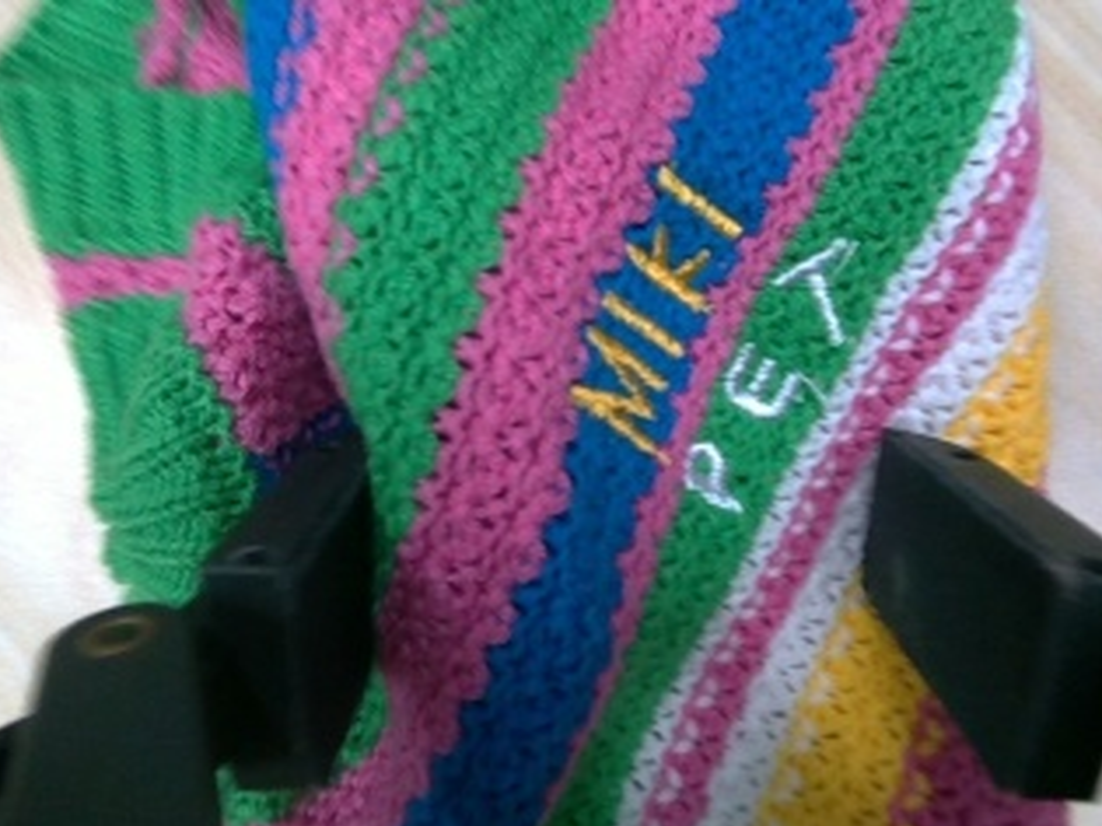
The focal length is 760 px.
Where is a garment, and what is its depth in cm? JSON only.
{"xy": [606, 243], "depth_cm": 8.3}
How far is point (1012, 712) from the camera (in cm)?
6.5
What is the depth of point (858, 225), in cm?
8.7
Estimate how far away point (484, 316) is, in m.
0.08
